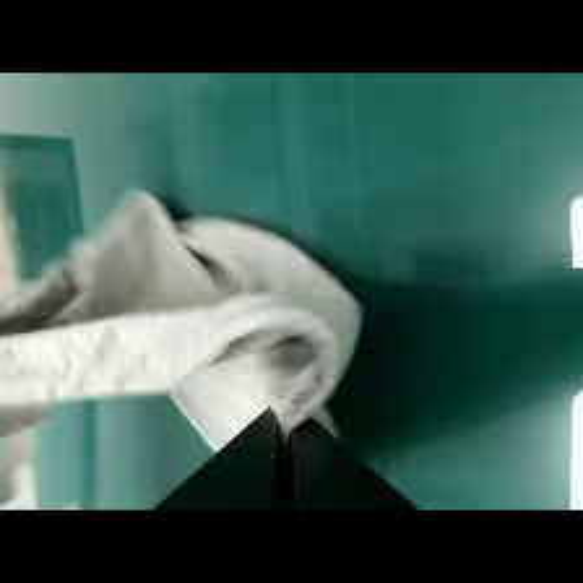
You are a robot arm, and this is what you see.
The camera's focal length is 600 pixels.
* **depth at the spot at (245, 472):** 0.123 m
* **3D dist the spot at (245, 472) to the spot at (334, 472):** 0.018 m
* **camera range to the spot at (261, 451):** 0.133 m
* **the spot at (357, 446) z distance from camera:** 0.199 m
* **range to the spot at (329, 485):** 0.116 m
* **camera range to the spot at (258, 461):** 0.128 m
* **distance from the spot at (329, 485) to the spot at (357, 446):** 0.086 m
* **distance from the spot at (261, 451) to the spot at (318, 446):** 0.013 m
